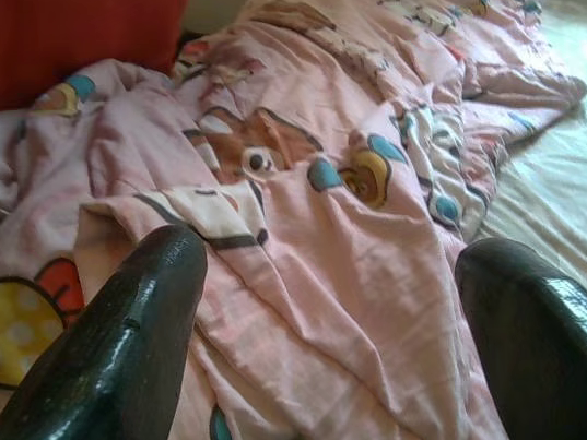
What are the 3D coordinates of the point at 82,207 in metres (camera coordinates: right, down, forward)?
(-0.139, -0.008, 0.291)

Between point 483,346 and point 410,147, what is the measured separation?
45.0 cm

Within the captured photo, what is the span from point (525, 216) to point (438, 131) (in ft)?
0.504

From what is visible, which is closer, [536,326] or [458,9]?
[536,326]

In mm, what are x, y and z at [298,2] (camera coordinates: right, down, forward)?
(11, -459, 937)

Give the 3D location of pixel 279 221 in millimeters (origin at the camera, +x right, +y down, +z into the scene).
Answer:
(-13, 1, 400)

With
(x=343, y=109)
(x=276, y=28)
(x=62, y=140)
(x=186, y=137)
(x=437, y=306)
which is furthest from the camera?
(x=276, y=28)

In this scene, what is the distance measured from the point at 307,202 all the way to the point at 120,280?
34.1 centimetres

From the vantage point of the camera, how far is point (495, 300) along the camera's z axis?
0.083m

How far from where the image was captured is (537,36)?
3.349 feet

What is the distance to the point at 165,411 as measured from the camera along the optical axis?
0.077 meters

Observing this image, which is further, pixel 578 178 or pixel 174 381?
pixel 578 178

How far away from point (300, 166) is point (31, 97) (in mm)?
288

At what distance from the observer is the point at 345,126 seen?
0.603 metres

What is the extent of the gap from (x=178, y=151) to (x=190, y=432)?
279mm

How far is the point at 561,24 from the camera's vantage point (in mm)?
1171

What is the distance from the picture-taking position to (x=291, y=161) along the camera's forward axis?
52.6cm

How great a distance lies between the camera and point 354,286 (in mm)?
353

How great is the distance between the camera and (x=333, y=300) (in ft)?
1.110

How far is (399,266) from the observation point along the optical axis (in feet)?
1.180

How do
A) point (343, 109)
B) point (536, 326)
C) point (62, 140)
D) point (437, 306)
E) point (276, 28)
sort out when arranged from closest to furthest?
point (536, 326), point (437, 306), point (62, 140), point (343, 109), point (276, 28)

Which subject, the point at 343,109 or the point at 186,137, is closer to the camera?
the point at 186,137

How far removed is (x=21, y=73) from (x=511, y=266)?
1.587 ft
